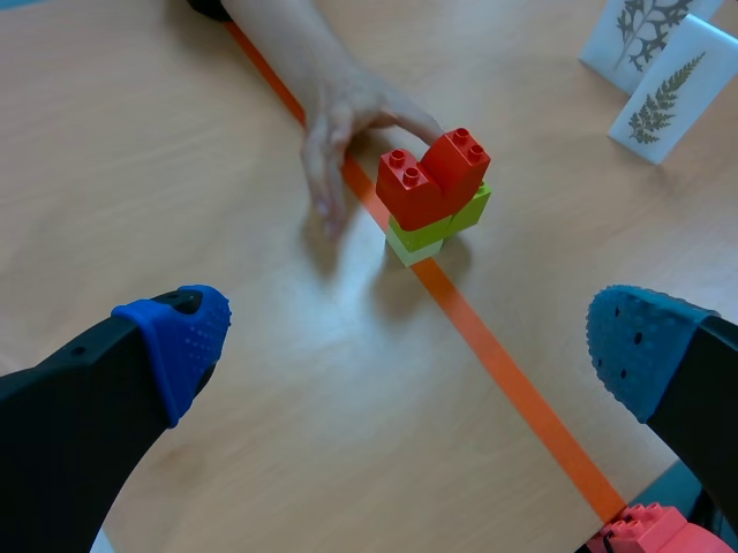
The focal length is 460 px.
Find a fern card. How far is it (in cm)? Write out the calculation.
Position in the image: (698, 62)
Edges: (649, 71), (704, 108)
Size in the image = √((704 − 649)² + (108 − 71)²) = 66 px
True size ≈ 5.4 cm
Distance from the camera = focal length × true size ÷ size in the image = 460 × 5.4 ÷ 66 = 37.6 cm
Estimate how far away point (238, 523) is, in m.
0.26
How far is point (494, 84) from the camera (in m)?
0.47
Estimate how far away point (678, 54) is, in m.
0.36
